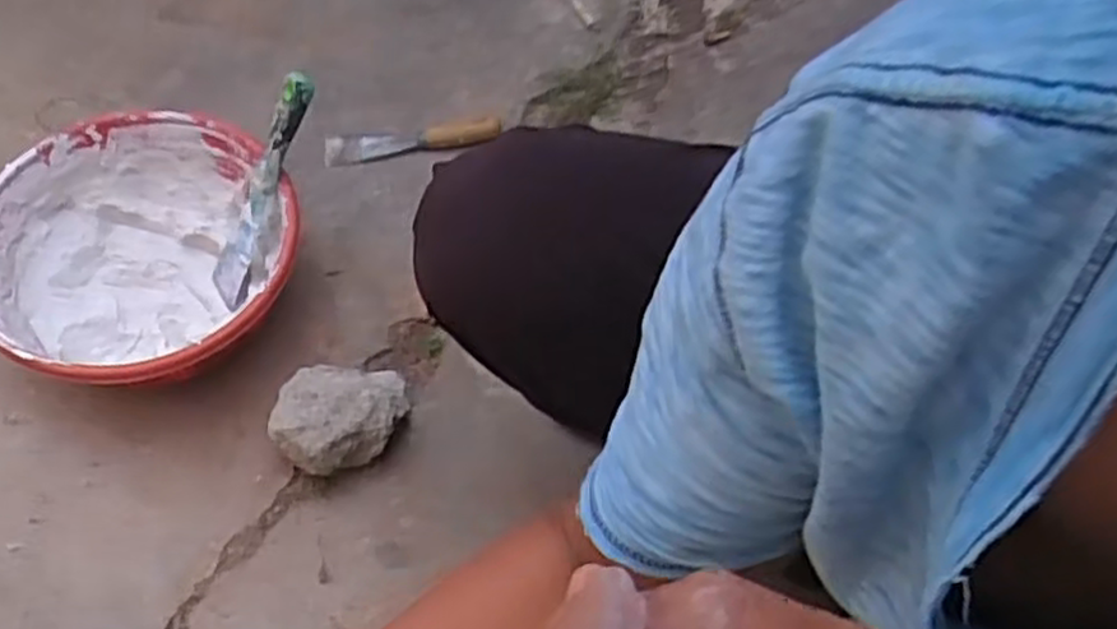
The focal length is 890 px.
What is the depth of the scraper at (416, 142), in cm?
88.4
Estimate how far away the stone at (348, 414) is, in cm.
71.0
